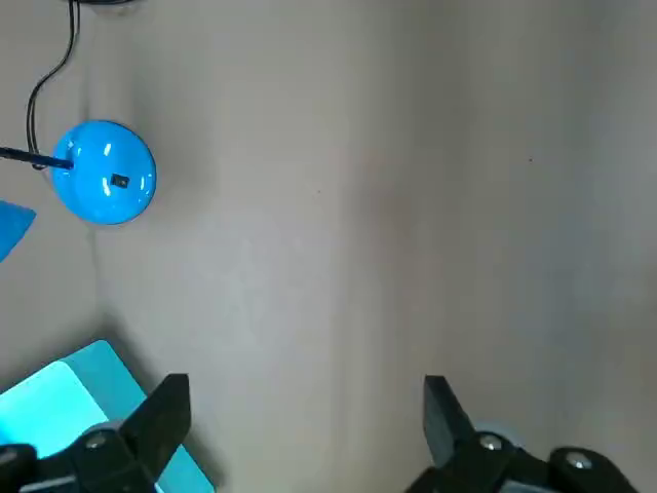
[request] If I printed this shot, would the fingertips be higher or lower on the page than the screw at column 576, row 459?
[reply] higher
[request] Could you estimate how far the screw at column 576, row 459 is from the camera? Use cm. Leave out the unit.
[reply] 8.9
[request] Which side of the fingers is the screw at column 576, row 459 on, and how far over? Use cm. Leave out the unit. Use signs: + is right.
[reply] 6.5
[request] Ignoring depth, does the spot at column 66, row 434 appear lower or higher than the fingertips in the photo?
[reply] lower
